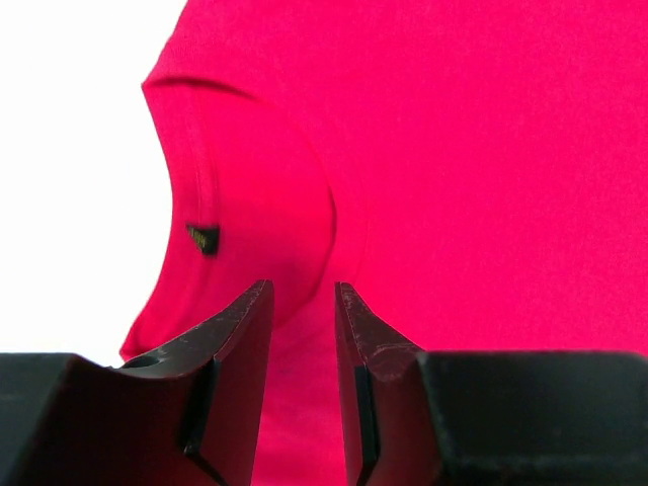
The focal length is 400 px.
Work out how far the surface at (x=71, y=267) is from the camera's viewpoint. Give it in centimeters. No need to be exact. roughly 21cm
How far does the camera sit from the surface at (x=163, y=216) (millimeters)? roughly 210mm
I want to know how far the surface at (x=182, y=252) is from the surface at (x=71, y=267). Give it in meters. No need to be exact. roughly 0.06m
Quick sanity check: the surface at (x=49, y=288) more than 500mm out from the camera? no
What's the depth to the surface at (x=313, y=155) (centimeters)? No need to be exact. roughly 20cm
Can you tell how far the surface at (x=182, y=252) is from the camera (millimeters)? roughly 213mm
